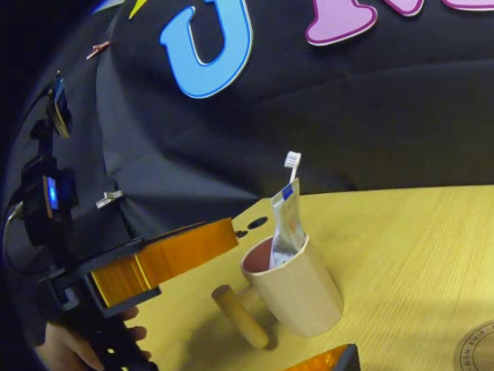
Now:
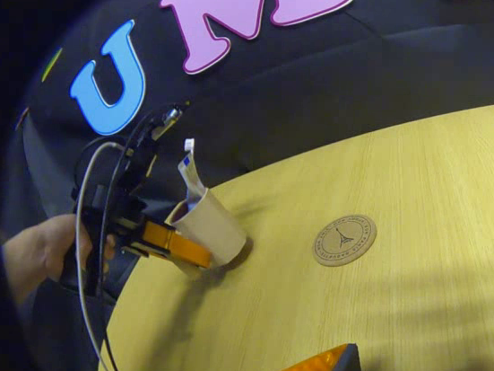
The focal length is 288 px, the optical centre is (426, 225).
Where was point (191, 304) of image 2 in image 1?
[231, 354]
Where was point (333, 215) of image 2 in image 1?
[489, 307]
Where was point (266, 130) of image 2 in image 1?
[398, 146]
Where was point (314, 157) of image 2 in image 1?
[452, 196]
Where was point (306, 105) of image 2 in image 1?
[462, 126]
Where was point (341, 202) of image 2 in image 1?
out of view
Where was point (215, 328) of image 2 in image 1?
out of view
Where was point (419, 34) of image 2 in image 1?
out of view
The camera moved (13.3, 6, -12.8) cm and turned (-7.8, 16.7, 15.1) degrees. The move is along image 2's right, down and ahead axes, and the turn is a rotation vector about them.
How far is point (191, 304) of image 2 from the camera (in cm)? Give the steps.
Same point in image 1: (231, 354)
Lens distortion: too large to triangulate
Depth ≈ 33.1 cm
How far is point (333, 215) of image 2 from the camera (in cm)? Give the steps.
Same point in image 1: (489, 307)
Lens distortion: too large to triangulate
Depth ≈ 40.7 cm
